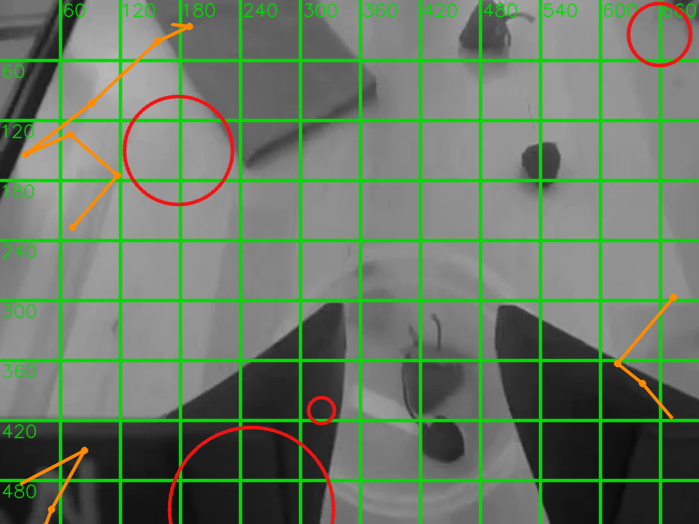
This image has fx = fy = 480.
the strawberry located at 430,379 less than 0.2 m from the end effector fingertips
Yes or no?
yes
